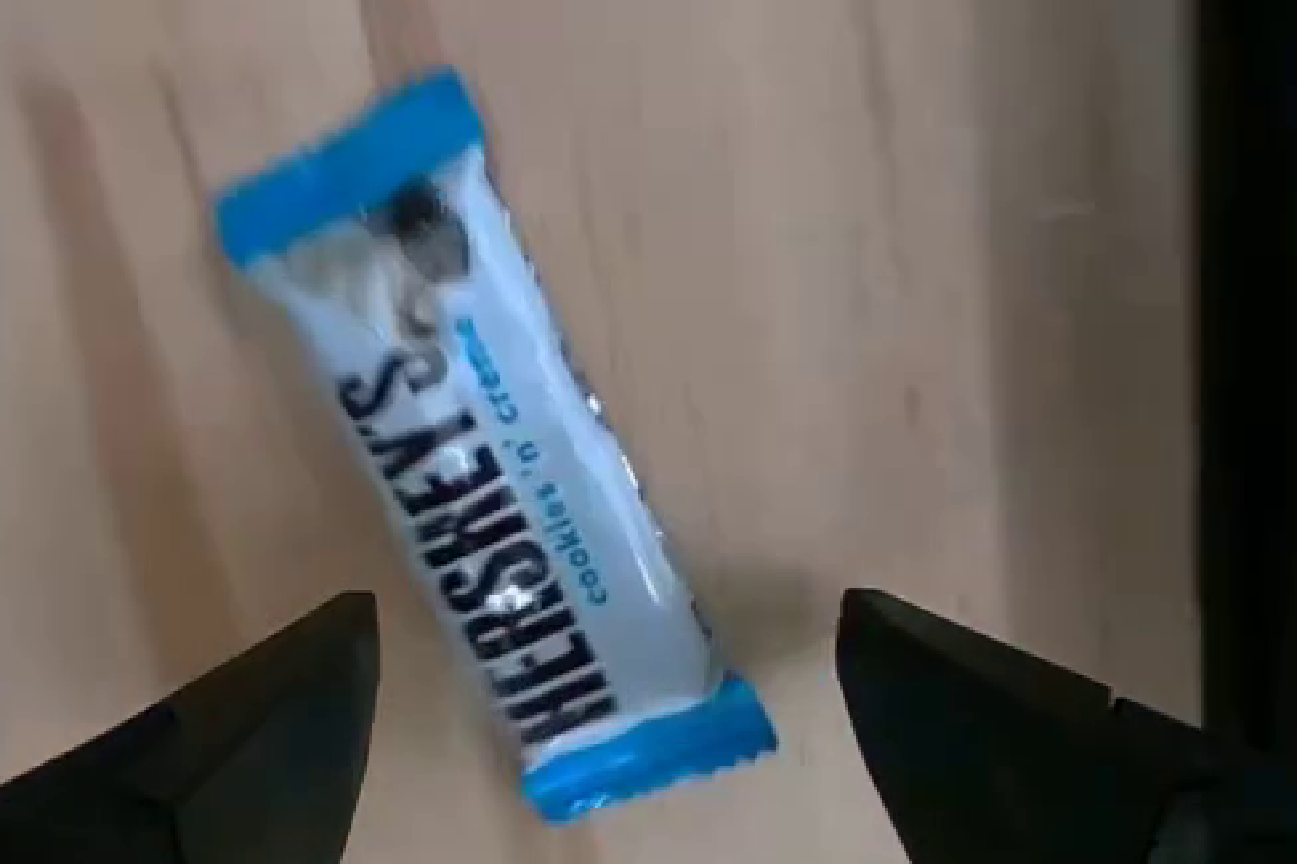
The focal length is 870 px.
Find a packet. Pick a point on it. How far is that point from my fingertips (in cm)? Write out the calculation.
Where the fingertips would meet: at (621, 626), depth: about 10.9 cm
Packet: at (365, 229), depth: about 10.1 cm
Forward = object depth - fingertip depth = 10.1 - 10.9 = -0.8 cm
Right of the fingertips: about -3.1 cm
Down from the fingertips: about -4.8 cm
Straight-line distance = sqrt(forward^2 + right^2 + down^2) = sqrt((-0.8)^2 + (-3.1)^2 + (-4.8)^2) = 5.8 cm
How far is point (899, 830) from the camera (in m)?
0.092
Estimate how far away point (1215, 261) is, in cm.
10.5
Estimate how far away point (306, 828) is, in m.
0.082
